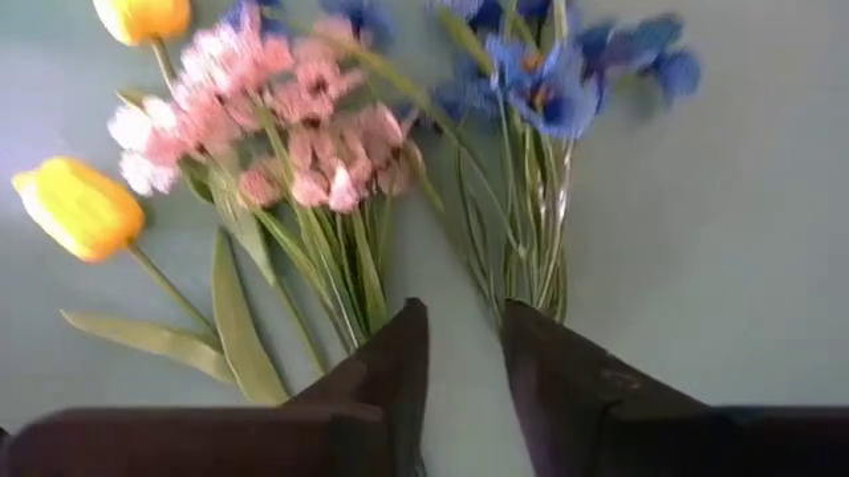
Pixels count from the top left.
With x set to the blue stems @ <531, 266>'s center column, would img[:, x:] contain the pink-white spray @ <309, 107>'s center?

no

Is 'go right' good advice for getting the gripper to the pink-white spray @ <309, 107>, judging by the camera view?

no

